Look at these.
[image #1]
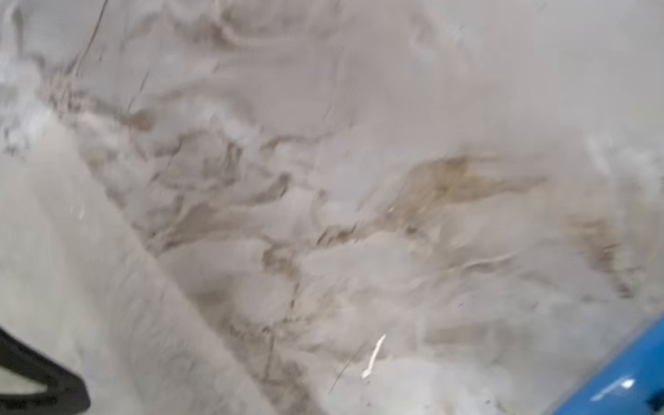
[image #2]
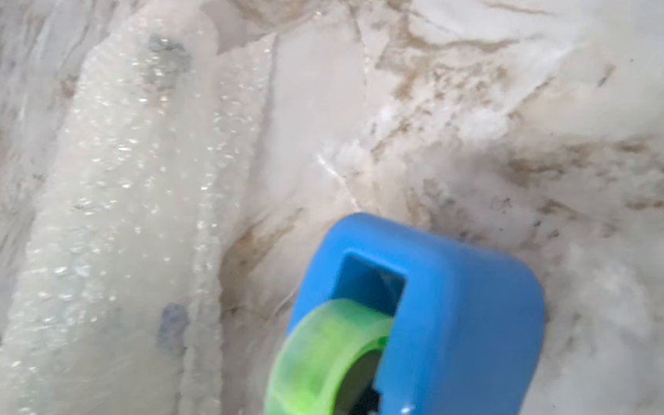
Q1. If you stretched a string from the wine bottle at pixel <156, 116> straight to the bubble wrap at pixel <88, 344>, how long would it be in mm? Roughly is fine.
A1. Around 97 millimeters

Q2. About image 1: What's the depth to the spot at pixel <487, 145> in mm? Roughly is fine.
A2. Around 218 millimeters

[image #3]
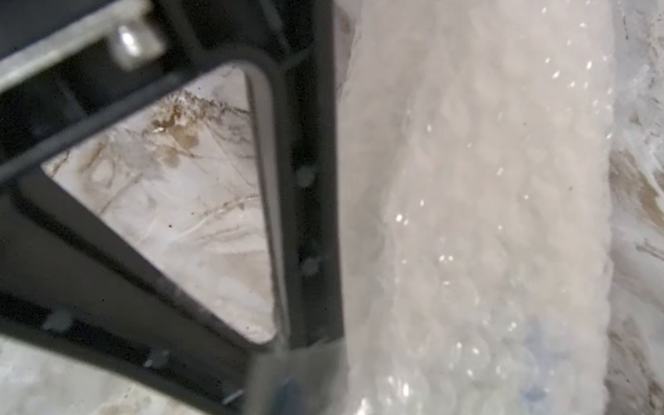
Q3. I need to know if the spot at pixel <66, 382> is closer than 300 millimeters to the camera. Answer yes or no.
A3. Yes

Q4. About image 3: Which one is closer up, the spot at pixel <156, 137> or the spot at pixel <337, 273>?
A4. The spot at pixel <337, 273>

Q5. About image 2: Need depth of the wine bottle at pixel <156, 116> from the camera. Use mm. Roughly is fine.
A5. Around 248 millimeters

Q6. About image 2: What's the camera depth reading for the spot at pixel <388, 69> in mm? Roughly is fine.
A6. Around 218 millimeters

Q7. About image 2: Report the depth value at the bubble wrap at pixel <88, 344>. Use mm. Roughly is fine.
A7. Around 228 millimeters

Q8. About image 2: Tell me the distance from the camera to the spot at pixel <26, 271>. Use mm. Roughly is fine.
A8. Around 243 millimeters

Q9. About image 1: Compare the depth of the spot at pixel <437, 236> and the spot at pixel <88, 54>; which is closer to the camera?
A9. The spot at pixel <437, 236>

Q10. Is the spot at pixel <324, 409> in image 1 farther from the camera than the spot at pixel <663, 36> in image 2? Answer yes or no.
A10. Yes

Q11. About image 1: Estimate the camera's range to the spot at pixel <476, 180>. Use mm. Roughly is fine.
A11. Around 215 millimeters

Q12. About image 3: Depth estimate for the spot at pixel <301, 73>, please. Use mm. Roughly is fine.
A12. Around 65 millimeters

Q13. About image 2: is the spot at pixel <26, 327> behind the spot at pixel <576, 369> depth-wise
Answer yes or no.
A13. Yes

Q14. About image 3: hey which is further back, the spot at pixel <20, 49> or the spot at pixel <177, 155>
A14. The spot at pixel <177, 155>

